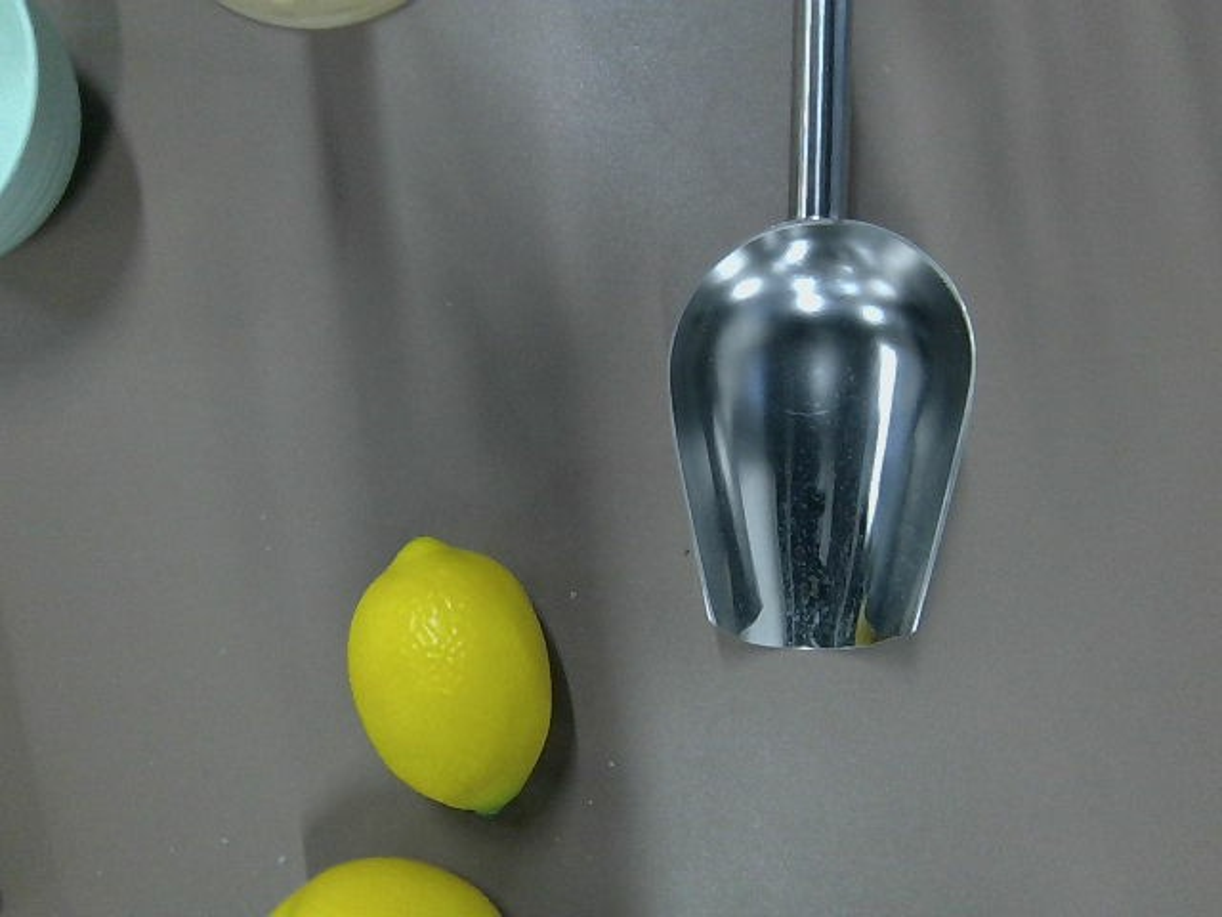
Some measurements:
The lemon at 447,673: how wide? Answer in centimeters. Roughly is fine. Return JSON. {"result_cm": 7}
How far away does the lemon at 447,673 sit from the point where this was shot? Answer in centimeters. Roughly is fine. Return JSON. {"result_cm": 27}
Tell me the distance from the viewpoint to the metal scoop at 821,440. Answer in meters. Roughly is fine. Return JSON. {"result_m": 0.29}
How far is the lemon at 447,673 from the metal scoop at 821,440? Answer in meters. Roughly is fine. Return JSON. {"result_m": 0.14}
